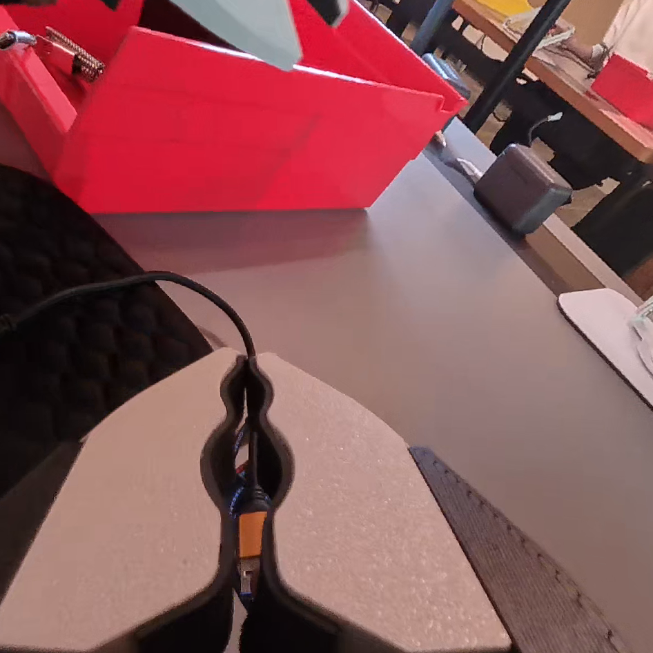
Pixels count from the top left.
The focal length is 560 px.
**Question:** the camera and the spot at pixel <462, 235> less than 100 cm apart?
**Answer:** yes

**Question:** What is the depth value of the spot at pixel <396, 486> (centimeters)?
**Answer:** 8.7 cm

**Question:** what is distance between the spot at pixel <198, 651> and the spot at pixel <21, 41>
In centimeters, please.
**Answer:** 28.7 cm

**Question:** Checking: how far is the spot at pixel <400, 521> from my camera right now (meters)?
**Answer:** 0.081 m

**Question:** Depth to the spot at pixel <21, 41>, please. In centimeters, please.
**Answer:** 25.7 cm

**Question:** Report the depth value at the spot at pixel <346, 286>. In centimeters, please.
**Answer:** 38.7 cm

